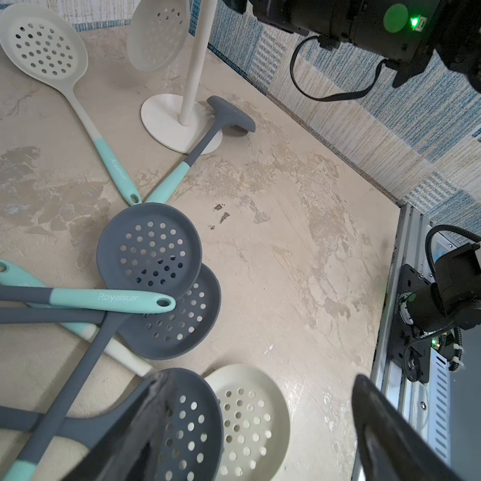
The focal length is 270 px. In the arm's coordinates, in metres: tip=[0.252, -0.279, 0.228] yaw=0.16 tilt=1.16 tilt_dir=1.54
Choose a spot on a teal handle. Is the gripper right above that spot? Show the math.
Teal handle: pixel (129, 193)
Where the gripper would land: (173, 427)
Offset right in the image: about -0.102 m
Offset up in the image: about 0.234 m
Image right, in the arm's axes = (cos(yaw), sin(yaw)) = (cos(0.16), sin(0.16)) = (0.987, 0.159)
Image up, in the arm's axes = (-sin(yaw), cos(yaw)) = (-0.159, 0.987)
Move = offset right * image right + offset up * image up = -0.102 * (0.987, 0.159) + 0.234 * (-0.159, 0.987) = (-0.138, 0.215) m
Target = tip + move = (0.252, -0.279) + (-0.138, 0.215) = (0.114, -0.064) m
Distance to move = sqrt((-0.138)^2 + 0.215^2) = 0.255 m
Lined up (within 0.02 m)? 0.255 >= 0.02, so no
